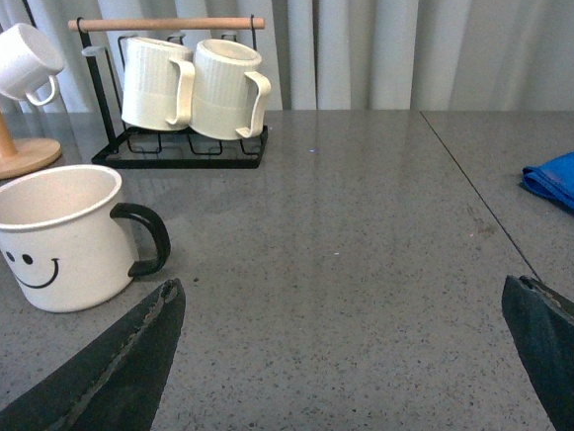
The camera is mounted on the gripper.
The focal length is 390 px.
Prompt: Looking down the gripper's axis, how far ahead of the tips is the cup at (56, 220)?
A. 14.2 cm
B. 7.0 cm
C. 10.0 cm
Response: A

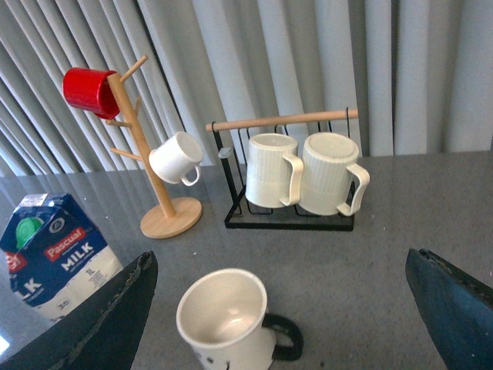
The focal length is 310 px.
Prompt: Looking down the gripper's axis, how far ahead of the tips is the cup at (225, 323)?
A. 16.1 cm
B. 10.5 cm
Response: A

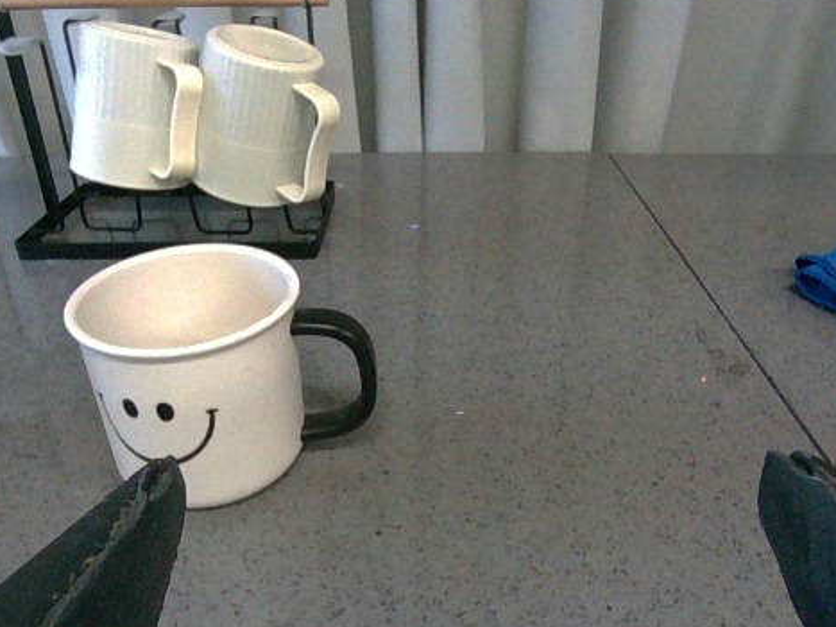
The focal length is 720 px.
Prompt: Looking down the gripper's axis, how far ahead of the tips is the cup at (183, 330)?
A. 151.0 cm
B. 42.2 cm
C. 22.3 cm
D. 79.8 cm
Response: C

